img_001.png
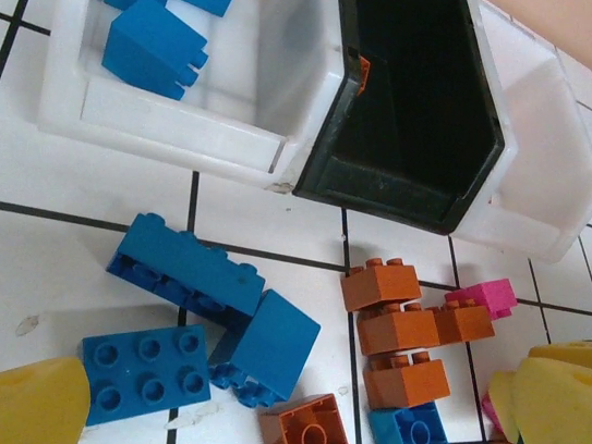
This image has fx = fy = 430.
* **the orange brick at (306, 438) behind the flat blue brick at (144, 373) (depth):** 0.03 m
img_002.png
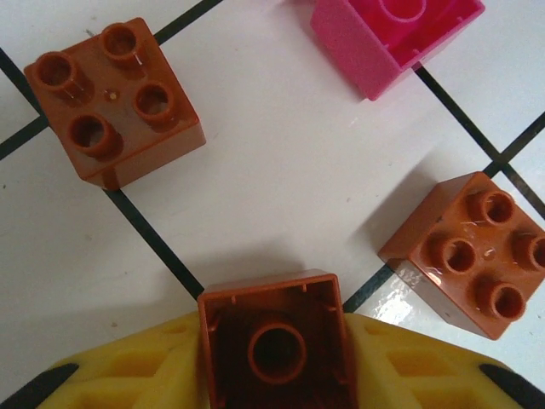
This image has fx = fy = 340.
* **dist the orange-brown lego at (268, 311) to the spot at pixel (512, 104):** 0.10 m
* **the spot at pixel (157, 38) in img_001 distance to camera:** 0.21 m
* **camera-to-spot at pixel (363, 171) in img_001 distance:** 0.24 m
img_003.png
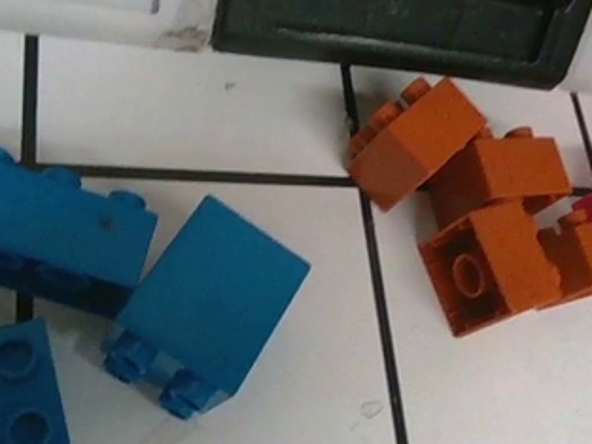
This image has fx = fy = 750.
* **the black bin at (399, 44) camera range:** 0.22 m
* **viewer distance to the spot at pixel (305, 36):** 0.21 m
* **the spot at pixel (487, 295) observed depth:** 0.22 m
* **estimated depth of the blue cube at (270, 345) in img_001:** 0.19 m
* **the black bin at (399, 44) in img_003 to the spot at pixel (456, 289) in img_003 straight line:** 0.08 m
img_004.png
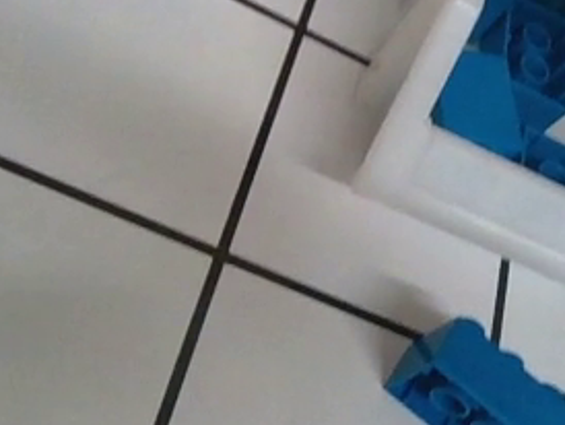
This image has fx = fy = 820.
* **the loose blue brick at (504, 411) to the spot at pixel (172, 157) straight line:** 0.13 m
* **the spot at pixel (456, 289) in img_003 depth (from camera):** 0.23 m
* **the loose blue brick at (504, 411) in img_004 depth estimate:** 0.23 m
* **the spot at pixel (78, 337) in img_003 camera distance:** 0.19 m
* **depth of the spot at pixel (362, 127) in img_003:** 0.25 m
